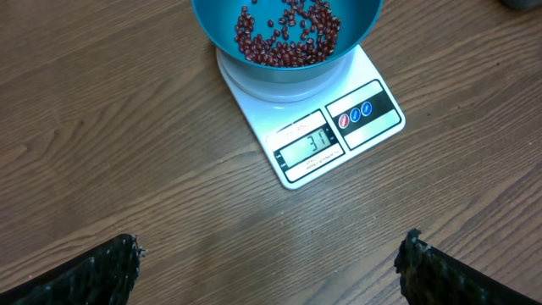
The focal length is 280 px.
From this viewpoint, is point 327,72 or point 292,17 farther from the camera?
point 292,17

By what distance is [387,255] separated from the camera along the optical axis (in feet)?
0.931

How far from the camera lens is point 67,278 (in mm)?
65

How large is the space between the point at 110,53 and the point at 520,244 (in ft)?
1.687

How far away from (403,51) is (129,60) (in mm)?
338

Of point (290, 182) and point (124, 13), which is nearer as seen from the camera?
point (290, 182)

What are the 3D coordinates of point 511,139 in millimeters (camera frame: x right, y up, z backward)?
(269, 15, -306)

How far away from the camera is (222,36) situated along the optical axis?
0.277m

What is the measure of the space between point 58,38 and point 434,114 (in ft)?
1.558

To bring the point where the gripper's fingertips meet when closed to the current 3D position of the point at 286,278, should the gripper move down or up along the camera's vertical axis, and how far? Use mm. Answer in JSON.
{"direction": "down", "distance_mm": 95}

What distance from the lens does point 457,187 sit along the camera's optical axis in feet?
0.972

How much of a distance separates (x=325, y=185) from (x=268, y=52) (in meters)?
0.154

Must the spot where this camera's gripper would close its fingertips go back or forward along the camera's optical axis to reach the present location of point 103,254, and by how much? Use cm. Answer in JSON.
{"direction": "back", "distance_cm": 1.7}

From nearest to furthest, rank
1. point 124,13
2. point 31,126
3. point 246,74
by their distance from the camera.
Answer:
1. point 246,74
2. point 31,126
3. point 124,13

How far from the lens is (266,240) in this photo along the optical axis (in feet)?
0.951

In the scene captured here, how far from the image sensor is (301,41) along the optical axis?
11.52 inches

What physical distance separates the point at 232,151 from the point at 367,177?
0.152m

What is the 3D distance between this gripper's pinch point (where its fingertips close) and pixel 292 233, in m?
0.203

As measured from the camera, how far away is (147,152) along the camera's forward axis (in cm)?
31.3

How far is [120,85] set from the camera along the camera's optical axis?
13.09 inches

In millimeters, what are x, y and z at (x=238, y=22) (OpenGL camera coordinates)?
(-37, 141, -296)

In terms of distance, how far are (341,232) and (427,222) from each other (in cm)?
9.2

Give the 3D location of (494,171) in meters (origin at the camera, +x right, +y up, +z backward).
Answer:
(0.243, -0.020, -0.299)

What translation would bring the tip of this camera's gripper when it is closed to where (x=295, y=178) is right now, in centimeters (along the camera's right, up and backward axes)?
(2.4, 0.7, -19.2)

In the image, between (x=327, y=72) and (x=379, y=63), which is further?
(x=379, y=63)

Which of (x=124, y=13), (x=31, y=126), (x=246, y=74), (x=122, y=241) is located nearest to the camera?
(x=122, y=241)

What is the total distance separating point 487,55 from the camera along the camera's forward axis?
328 millimetres
